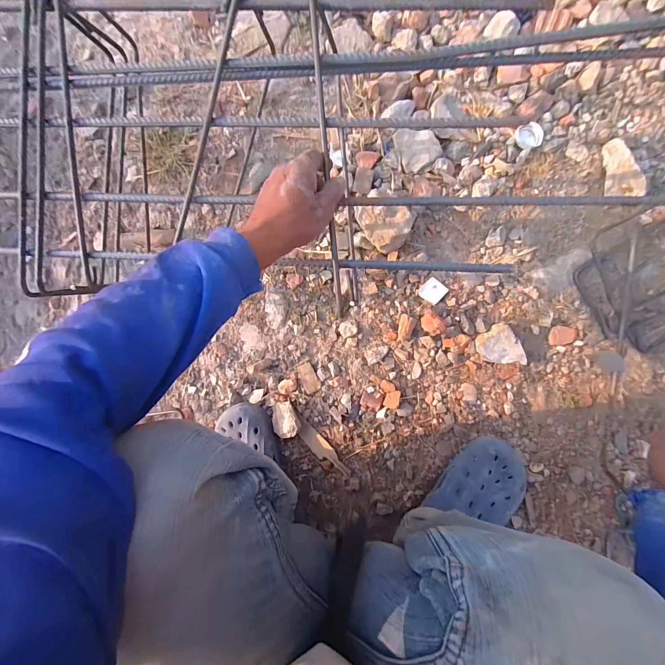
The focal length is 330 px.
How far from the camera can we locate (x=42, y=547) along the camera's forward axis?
13.4 centimetres

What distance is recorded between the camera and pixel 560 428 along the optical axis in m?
0.524

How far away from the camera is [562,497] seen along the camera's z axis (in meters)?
0.522

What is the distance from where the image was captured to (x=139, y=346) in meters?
0.213

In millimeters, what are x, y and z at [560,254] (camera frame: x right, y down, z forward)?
(354, -122, 510)

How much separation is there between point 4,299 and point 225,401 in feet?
1.619

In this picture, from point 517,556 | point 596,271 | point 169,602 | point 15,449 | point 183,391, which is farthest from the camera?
point 183,391

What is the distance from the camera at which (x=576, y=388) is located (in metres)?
0.525

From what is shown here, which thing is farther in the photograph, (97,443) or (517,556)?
(517,556)

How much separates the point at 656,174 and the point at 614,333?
9.83 inches

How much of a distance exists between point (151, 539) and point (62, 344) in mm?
120

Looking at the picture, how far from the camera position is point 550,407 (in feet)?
1.727

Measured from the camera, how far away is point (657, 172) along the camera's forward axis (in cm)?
49.7

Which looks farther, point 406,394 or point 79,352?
point 406,394

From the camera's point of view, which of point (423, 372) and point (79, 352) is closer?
point (79, 352)

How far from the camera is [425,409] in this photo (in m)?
0.548

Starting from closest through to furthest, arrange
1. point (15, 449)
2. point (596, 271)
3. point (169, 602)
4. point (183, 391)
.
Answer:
point (15, 449), point (169, 602), point (596, 271), point (183, 391)

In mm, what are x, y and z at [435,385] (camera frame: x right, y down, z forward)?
(173, 89, 552)

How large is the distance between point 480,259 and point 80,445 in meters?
0.542

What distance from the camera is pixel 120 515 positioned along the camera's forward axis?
0.163 meters

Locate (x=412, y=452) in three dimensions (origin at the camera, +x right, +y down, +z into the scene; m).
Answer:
(0.133, 0.198, 0.544)

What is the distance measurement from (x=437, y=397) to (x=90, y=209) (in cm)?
71.9

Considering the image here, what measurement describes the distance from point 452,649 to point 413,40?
28.16 inches
